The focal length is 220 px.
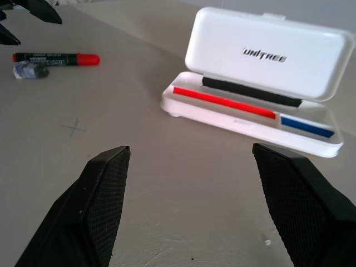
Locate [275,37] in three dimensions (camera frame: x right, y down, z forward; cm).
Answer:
(11.4, -10.8, 24.4)

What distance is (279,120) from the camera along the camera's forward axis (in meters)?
0.249

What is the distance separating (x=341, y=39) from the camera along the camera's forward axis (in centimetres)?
22.9

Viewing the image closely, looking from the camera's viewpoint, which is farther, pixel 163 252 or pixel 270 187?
pixel 163 252

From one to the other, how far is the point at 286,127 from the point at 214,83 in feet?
0.352

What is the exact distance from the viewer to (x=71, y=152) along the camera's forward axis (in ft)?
0.734

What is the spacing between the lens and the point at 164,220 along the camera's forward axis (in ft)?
0.569

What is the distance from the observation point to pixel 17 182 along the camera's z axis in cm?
19.3

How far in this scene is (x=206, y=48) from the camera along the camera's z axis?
0.276 meters

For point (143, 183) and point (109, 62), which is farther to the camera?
point (109, 62)

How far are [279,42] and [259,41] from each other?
0.022 m

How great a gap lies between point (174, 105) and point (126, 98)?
80mm

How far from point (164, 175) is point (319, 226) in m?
0.156

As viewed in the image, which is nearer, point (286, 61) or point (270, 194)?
point (270, 194)

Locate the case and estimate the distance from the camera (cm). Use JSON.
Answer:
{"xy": [266, 56], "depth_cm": 25.7}

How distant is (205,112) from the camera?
0.248m

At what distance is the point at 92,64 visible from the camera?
1.187 feet

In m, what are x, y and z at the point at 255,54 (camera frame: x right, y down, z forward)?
(0.098, -0.094, 0.261)
